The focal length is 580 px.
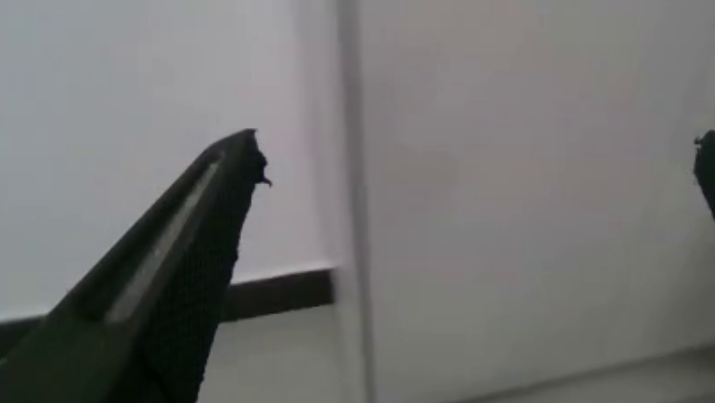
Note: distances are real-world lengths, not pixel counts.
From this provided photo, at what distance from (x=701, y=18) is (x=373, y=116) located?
21.0 centimetres

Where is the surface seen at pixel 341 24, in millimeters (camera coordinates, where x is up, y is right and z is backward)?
(88, -8, -287)

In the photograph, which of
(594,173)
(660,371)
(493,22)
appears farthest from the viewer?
(660,371)

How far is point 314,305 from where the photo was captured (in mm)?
786

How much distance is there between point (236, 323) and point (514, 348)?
0.385 meters

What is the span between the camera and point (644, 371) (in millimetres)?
713

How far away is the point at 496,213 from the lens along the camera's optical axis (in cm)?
40.1

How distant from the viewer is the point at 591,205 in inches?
16.38

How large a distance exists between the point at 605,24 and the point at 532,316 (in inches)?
10.73

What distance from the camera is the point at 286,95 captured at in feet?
1.961

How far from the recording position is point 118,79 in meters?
0.563

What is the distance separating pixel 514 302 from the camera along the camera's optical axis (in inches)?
18.76

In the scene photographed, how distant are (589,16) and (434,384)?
35.6cm

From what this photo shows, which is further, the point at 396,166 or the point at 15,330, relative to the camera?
the point at 15,330

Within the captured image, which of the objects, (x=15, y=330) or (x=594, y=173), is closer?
(x=594, y=173)

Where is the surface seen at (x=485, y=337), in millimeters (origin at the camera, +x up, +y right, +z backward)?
(-119, 112, -504)

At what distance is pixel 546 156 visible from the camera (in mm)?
374

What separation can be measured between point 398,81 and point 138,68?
0.335 metres

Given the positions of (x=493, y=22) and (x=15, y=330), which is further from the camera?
(x=15, y=330)

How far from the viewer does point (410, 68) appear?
0.312 meters

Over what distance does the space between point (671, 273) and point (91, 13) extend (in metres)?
0.564

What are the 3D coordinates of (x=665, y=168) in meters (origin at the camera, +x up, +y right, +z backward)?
(0.024, 0.228, -0.405)

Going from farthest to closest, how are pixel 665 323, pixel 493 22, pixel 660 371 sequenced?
1. pixel 660 371
2. pixel 665 323
3. pixel 493 22
